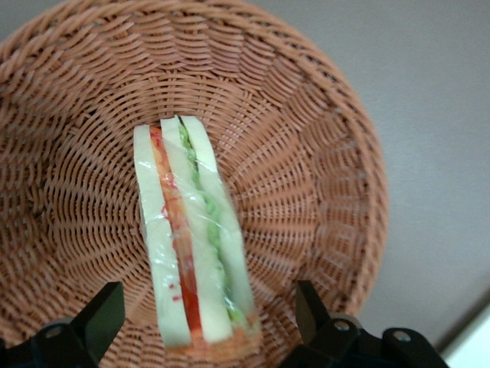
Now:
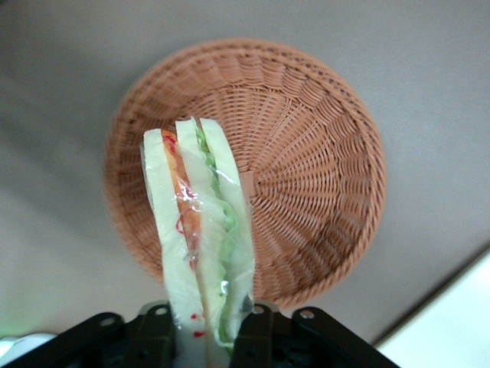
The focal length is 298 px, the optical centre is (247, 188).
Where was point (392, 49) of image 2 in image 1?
[382, 32]
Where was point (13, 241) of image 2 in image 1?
out of view
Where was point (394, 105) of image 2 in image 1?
[385, 106]
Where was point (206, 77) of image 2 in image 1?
[123, 49]
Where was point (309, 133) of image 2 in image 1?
[277, 141]
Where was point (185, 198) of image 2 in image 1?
moved
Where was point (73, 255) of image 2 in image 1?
out of view
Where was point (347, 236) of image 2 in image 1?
[333, 286]
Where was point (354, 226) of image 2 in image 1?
[343, 272]
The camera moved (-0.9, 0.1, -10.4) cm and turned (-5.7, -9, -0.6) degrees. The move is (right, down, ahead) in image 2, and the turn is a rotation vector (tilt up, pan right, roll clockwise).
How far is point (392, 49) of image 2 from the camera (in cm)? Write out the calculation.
In image 1: (382, 32)
Lens distortion: small
Corrected for the turn = (382, 32) rotated by (5.7, 9, 0.6) degrees = (457, -24)
Shift in y = -24 - 49 = -73 px
Pixels from centre = -24 - 188 = -212 px
Depth = (focal length · move down - pixels from centre · move ahead) / shift = (298 · 0.1 - (-212) · (-10.4)) / (-73) = (29.8 - 2204.8) / (-73) = -2175 / (-73) = 29.8 cm
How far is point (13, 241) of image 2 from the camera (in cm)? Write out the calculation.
In image 1: out of view, so can't triangulate
Depth by eye ≈ 42.1 cm
